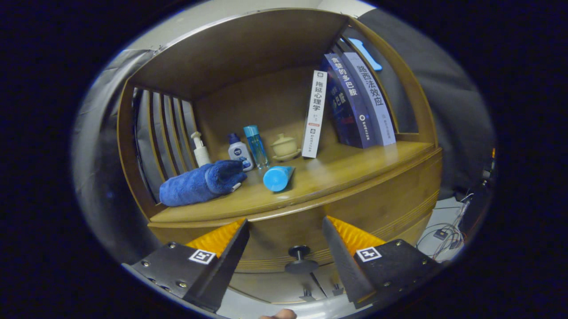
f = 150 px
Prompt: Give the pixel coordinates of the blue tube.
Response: (x=278, y=177)

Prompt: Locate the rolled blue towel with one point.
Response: (x=202, y=182)

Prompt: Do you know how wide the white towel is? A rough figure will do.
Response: no white towel visible

